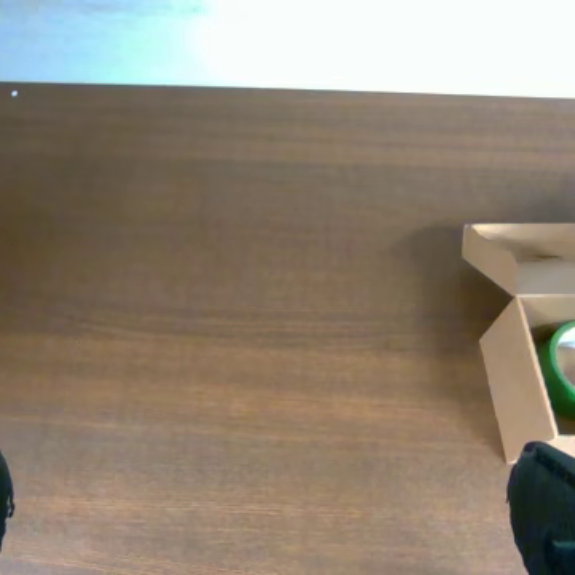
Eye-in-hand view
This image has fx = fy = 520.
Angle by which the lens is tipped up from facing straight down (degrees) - 30 deg
